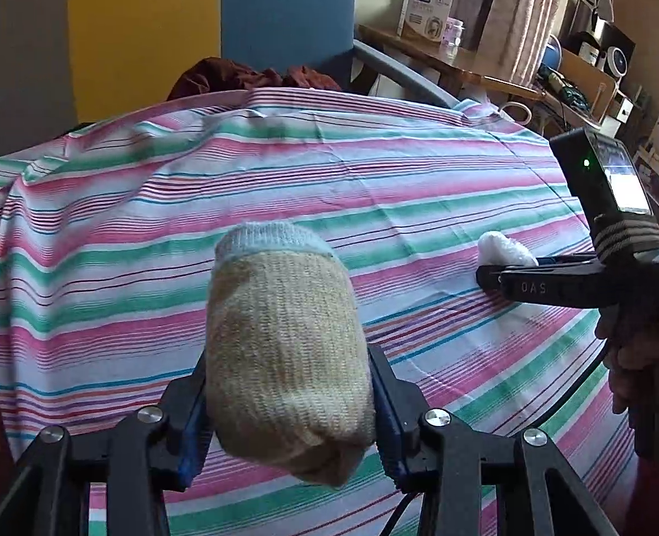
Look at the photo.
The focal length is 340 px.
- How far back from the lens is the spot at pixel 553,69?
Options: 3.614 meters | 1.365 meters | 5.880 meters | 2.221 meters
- 1.365 meters
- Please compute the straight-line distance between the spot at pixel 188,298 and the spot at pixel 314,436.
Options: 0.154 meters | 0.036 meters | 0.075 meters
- 0.154 meters
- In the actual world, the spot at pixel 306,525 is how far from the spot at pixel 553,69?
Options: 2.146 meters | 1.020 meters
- 2.146 meters
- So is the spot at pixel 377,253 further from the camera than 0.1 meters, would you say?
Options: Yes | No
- Yes
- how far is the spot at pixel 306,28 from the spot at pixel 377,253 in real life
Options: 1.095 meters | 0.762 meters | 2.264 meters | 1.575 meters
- 0.762 meters
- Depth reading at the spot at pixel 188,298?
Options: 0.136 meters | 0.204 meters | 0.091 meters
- 0.204 meters
